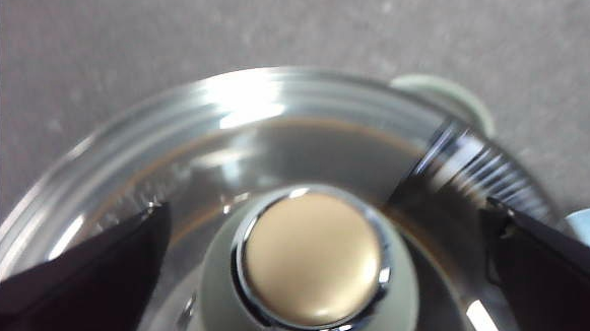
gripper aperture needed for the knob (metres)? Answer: 0.039 m
